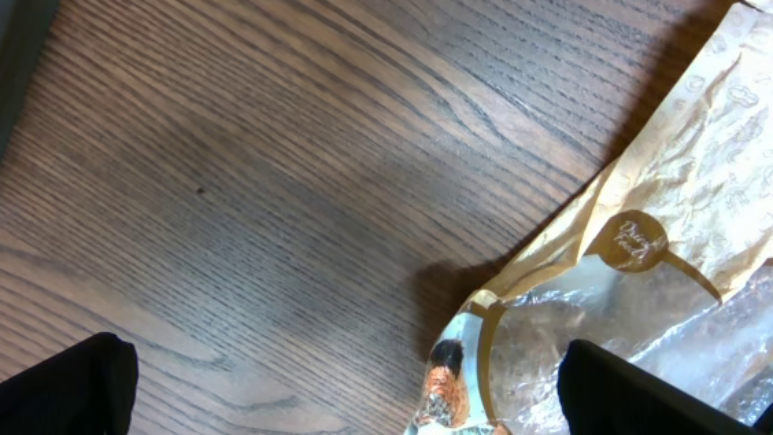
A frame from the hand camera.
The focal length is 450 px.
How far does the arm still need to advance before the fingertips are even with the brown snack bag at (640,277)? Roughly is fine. 6cm
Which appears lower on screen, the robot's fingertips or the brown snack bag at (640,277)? the robot's fingertips
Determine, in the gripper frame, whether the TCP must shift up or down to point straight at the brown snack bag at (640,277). down
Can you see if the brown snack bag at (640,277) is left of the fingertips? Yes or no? no
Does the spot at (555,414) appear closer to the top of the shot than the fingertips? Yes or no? no
